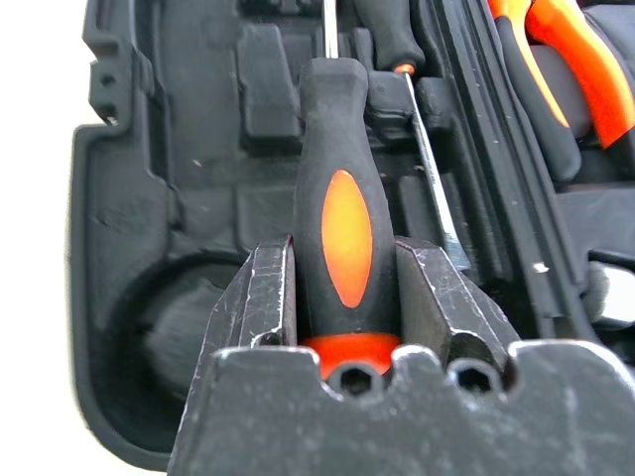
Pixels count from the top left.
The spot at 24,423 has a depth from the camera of 11.8 cm.
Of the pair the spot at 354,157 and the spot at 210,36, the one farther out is the spot at 210,36.
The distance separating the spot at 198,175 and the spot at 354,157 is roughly 6.9 cm.
